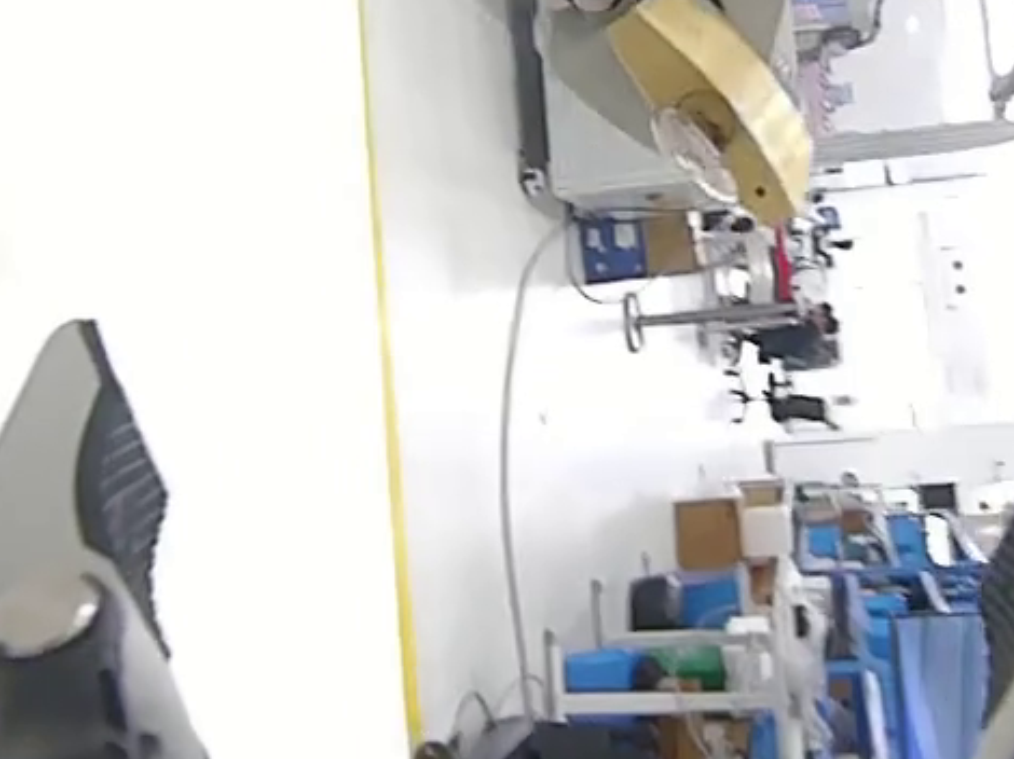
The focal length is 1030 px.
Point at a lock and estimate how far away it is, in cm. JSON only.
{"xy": [736, 93], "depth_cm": 18.9}
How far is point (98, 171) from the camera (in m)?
0.381
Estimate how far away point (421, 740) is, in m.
2.232
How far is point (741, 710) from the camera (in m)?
2.955
